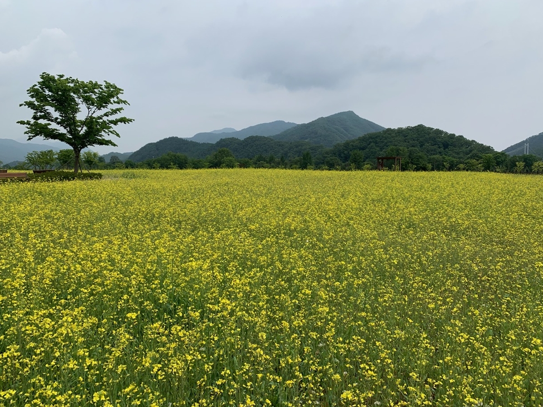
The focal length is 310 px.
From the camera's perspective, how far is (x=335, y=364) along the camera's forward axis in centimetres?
349

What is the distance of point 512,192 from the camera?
1741 cm

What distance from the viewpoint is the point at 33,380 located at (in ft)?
9.18

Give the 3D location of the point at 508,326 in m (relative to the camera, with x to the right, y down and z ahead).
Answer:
(3.29, 1.71, 4.20)

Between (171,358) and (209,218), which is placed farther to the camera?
(209,218)

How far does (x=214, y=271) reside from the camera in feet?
18.4

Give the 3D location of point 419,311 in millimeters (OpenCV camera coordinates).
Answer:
(2293, 1681, 4708)

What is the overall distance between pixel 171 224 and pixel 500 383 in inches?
355

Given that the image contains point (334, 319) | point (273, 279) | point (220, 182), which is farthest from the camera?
point (220, 182)

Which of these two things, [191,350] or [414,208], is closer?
[191,350]

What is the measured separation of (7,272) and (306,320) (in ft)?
17.2

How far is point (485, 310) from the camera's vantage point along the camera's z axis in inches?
179

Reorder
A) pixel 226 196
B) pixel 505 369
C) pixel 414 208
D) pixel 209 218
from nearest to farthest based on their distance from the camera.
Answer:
pixel 505 369
pixel 209 218
pixel 414 208
pixel 226 196

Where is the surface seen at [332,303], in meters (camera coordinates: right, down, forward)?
(0.98, 1.59, 4.88)

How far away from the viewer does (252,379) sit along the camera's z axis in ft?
10.8

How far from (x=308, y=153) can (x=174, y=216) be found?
61305 mm

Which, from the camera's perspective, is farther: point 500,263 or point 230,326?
point 500,263

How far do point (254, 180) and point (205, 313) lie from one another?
19951mm

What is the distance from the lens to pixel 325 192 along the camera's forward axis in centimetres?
1782

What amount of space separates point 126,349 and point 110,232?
5.69 metres

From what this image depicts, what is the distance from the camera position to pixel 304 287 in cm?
522

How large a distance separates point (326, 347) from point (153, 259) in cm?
370

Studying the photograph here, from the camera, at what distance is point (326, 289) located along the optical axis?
5.31 m
